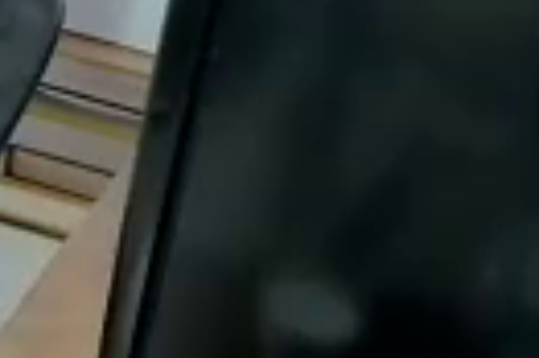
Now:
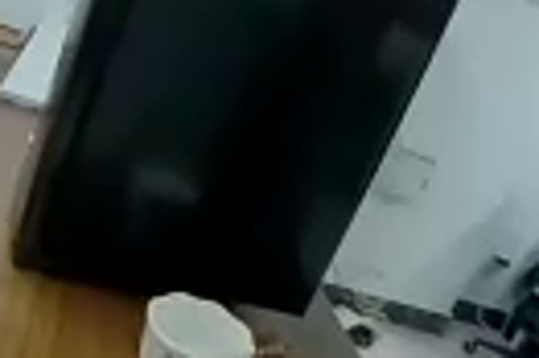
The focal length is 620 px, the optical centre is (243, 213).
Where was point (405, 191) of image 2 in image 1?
out of view
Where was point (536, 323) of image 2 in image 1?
out of view
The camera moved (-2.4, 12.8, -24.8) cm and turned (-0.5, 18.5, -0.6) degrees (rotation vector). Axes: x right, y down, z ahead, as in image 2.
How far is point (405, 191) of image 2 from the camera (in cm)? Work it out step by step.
Match in image 1: out of view, so can't triangulate
Depth by eye ≈ 256.7 cm
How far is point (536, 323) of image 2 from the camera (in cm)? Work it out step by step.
Match in image 1: out of view, so can't triangulate
Depth by eye ≈ 259.4 cm
